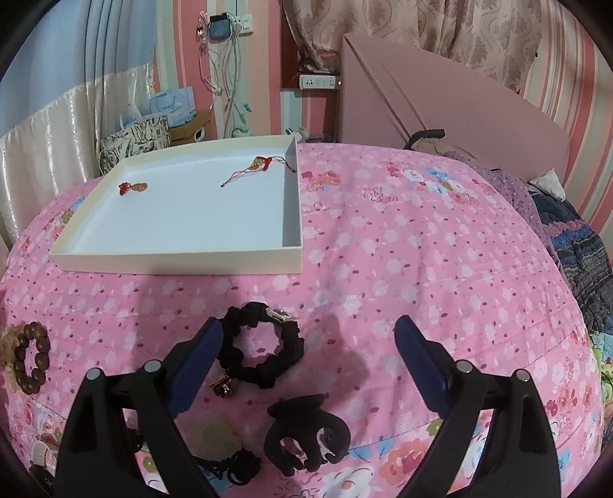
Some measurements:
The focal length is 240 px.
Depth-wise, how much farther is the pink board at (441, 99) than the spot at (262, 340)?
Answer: 0.588 m
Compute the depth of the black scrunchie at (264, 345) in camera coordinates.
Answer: 0.161 m
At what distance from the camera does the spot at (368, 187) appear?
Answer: 0.289 m
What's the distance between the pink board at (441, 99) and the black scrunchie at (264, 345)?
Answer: 1.125 m
